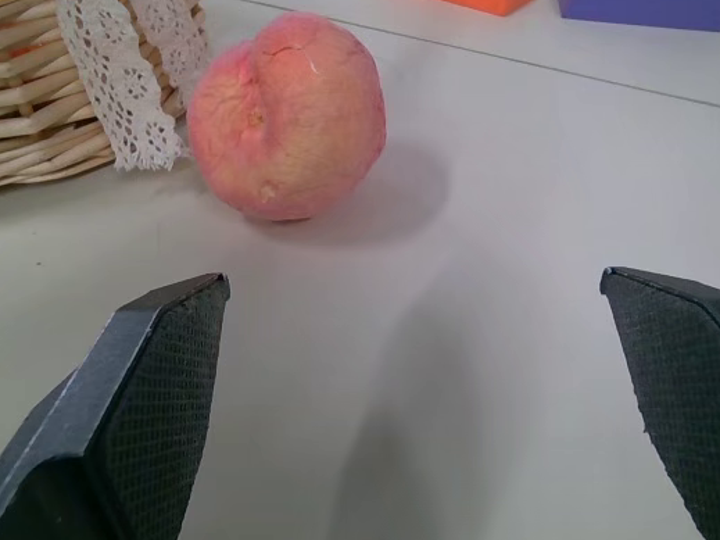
Operator: By how much does the camera's distance to point [448, 363] exceed its distance to point [151, 400]?
Robot: 8.1 cm
